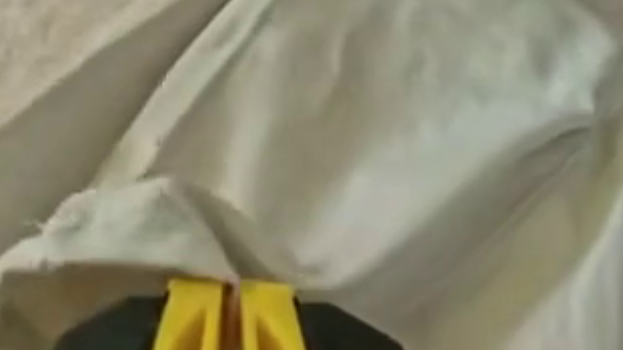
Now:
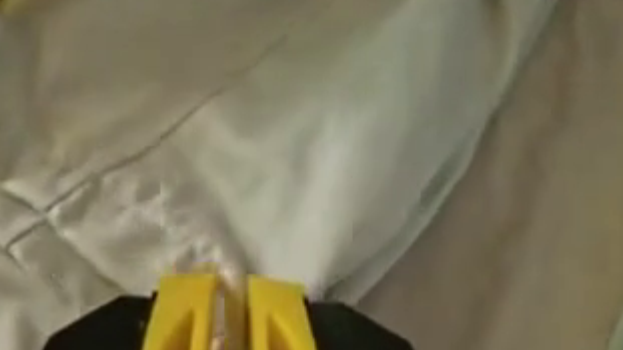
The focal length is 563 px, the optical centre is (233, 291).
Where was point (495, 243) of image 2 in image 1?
out of view
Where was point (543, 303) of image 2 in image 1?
out of view
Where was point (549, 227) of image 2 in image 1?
out of view
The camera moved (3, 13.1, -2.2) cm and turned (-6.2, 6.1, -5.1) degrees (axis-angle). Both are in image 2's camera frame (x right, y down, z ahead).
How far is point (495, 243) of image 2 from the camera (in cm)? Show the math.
In image 1: out of view, so can't triangulate
Depth ≈ 23.4 cm
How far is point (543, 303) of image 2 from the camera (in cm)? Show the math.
In image 1: out of view, so can't triangulate
Depth ≈ 23.0 cm
